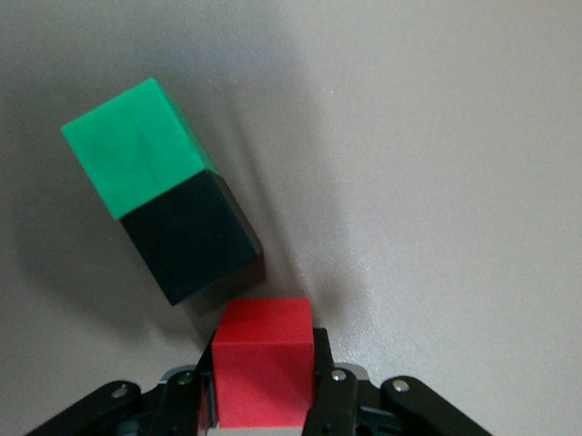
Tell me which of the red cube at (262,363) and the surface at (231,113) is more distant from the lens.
The surface at (231,113).
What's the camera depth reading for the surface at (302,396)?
Approximately 11.9 cm.
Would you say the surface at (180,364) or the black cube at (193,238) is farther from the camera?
The surface at (180,364).
